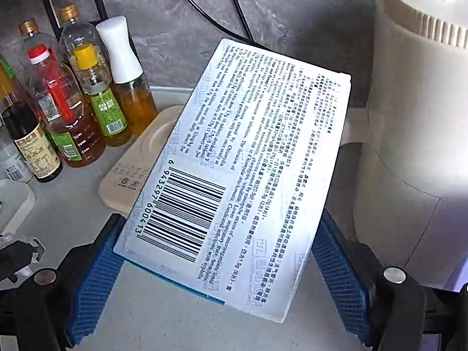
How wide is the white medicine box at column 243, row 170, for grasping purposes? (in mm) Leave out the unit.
65
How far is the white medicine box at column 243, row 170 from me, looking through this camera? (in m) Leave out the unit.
0.113
